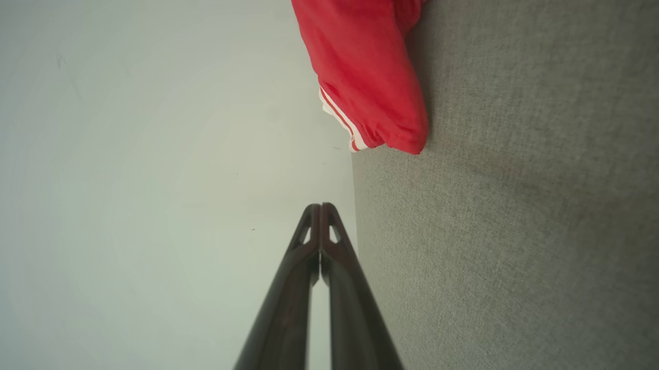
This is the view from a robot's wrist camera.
Please tell me the depth of the spot at pixel (605,20) as seen from the camera. Report lengths in cm.
Answer: 7.4 cm or so.
Please tell me the depth of the spot at pixel (608,173) as seen from the camera. Report lengths in cm.
Answer: 8.0 cm or so.
Please tell me the depth of the spot at pixel (526,303) as seen from the camera. Report lengths in cm.
Answer: 11.1 cm or so.
Please tell me the depth of the spot at pixel (467,232) as seen from the camera. Report lengths in cm.
Answer: 14.8 cm or so.
Please tell me the depth of the spot at pixel (596,130) as seen from the camera. Report lengths in cm.
Answer: 8.2 cm or so.
